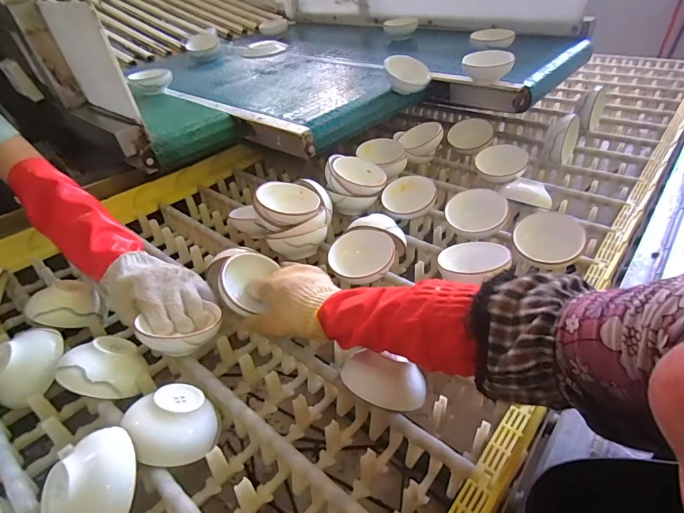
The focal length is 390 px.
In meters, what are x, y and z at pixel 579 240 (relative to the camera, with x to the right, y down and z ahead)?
(0.374, -0.025, 0.602)

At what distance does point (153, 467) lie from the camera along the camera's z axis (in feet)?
1.417

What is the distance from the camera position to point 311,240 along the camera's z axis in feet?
2.215

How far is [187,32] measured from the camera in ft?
5.240

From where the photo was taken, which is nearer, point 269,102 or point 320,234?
point 320,234

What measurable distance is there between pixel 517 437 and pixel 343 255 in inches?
14.08

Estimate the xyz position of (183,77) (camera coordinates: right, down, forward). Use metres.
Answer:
(-0.467, -0.529, 1.196)

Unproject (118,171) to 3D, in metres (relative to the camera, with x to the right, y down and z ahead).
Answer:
(-0.544, -0.208, 0.997)

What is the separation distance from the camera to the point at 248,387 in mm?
565

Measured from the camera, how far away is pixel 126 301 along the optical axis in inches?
22.28

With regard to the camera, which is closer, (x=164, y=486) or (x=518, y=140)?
(x=164, y=486)

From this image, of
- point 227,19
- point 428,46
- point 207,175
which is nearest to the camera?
point 207,175

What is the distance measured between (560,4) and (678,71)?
16.20 inches

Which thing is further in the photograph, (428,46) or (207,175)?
(428,46)

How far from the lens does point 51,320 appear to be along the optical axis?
0.632 meters

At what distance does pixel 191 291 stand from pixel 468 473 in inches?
16.95

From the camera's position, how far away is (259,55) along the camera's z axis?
4.286 feet

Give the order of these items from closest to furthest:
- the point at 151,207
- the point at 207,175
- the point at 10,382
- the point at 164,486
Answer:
the point at 164,486, the point at 10,382, the point at 151,207, the point at 207,175

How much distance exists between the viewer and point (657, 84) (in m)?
1.109

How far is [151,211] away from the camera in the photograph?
923mm

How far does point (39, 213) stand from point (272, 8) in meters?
1.451

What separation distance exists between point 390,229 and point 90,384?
1.541 feet

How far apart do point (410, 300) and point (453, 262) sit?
25.5cm
